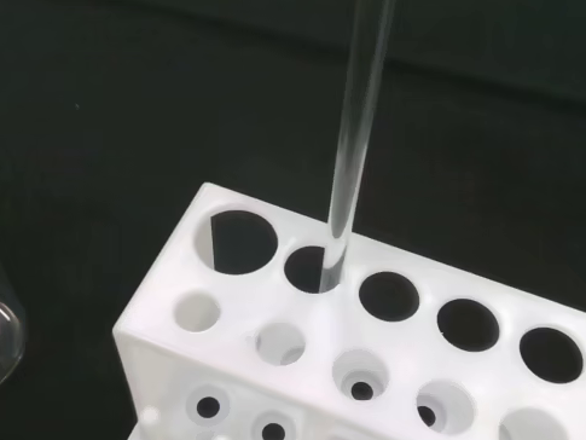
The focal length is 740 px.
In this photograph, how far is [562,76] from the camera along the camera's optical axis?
46.4 centimetres

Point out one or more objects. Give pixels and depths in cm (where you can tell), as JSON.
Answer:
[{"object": "white test tube rack", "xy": [418, 365], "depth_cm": 24.3}, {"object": "glass rod", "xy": [353, 122]}]

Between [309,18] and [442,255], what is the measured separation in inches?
7.74

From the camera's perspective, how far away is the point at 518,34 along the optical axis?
0.487 meters

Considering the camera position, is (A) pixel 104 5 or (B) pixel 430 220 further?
(A) pixel 104 5

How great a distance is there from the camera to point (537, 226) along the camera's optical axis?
39.2 centimetres

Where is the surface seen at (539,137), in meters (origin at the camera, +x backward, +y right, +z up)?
(-0.431, 0.144, 0.049)

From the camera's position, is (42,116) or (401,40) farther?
(401,40)

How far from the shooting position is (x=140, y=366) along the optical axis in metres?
0.242

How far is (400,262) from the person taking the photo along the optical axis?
0.267 meters

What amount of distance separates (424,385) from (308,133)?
0.213 meters

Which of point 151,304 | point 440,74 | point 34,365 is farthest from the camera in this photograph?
point 440,74

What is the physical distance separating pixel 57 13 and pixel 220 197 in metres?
0.258

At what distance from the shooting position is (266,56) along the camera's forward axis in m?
0.460

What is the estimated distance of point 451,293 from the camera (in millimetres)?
261

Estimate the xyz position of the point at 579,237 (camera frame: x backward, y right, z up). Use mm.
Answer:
(-390, 151, -9)

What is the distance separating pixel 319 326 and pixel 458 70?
0.875 feet

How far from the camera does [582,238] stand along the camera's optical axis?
38.9cm
